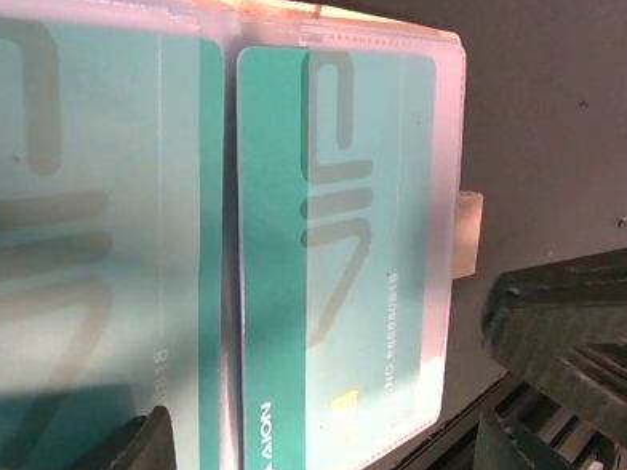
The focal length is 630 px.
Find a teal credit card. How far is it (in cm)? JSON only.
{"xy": [336, 123], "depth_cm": 11.7}
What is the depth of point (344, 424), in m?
0.134
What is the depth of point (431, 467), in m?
0.212
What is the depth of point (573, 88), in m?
0.236
